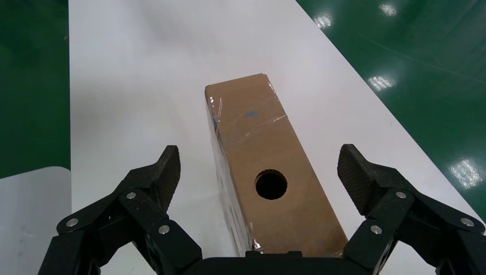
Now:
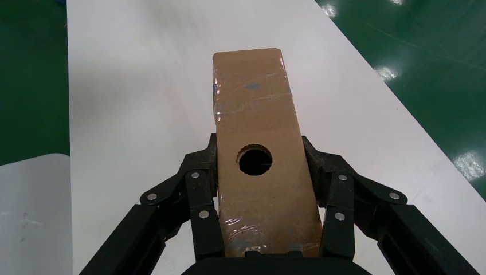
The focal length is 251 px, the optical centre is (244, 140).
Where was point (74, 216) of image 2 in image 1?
hidden
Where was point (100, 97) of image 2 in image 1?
[100, 112]
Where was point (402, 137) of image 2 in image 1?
[393, 150]
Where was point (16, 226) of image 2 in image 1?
[13, 239]
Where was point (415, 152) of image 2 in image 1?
[406, 164]
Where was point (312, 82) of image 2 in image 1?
[306, 96]
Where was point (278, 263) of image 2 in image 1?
on the gripper
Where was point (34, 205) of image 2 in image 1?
[32, 218]
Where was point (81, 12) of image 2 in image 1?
[83, 29]
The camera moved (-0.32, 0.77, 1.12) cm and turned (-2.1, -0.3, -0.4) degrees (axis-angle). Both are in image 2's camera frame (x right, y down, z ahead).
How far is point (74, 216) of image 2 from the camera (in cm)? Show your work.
In image 1: hidden, so can't triangulate
Depth ~ 35.1 cm
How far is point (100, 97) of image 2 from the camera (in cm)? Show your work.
In image 1: (100, 112)
Lens distortion: small
With the camera's turn undone = (100, 112) rotated by (2.1, 0.3, 0.4) degrees = (101, 102)
Disparity in y = 102 - 97 = 5 px, too small to triangulate
Depth ~ 44.9 cm
